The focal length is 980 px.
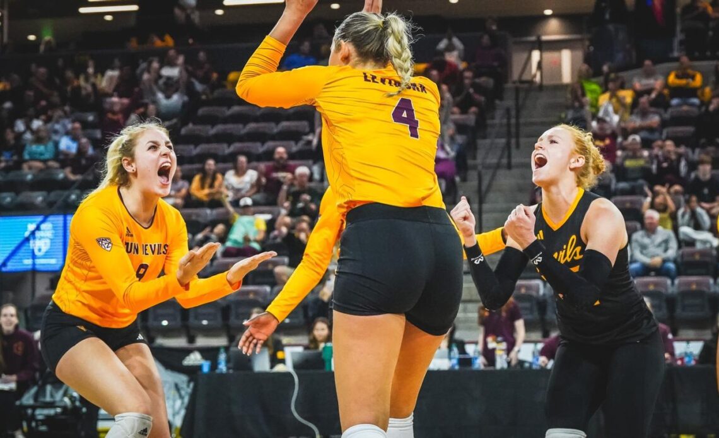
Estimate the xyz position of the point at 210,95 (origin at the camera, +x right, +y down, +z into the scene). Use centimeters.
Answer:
(-279, -231, 1842)

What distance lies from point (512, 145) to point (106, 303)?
12401 mm

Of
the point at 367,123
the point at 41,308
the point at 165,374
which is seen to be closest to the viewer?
the point at 367,123

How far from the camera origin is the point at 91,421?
30.7 feet

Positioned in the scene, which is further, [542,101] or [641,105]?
[542,101]

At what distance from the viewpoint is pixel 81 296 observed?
471 cm

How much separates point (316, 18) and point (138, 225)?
19.4 meters

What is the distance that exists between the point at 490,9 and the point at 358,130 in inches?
813

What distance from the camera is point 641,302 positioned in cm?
437

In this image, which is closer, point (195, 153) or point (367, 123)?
point (367, 123)

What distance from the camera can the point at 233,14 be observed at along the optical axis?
24.2m

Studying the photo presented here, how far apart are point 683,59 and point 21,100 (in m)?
12.5

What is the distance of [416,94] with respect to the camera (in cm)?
367

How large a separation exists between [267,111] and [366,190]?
13.9m

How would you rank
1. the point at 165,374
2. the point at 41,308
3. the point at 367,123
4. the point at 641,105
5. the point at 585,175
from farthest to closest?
1. the point at 641,105
2. the point at 41,308
3. the point at 165,374
4. the point at 585,175
5. the point at 367,123

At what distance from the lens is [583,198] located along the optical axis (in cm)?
440

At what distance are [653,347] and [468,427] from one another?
392cm

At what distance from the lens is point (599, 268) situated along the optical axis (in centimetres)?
406

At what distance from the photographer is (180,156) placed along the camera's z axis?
1670 cm

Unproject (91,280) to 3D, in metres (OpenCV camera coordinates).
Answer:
(-1.28, 0.29, 4.71)

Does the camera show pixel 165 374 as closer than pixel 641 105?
Yes

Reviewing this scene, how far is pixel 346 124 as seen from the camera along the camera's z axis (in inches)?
141

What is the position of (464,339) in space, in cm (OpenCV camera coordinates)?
(126, 145, 1180)
